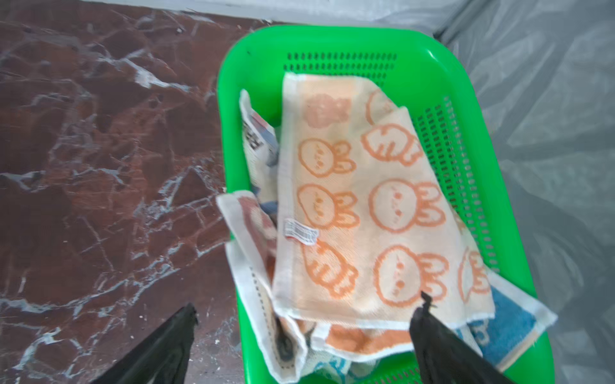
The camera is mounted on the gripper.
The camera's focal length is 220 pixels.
Input: A person stands in front of the camera, facing it. Which of their hands, right or left, is farther from the green slotted plastic basket near <413, 67>?
A) left
B) right
Output: B
Input: Within the frame, could more equal-width items be lined up side by side to the left of the green slotted plastic basket near <413, 67> than to its right?
A) no
B) yes
Output: B
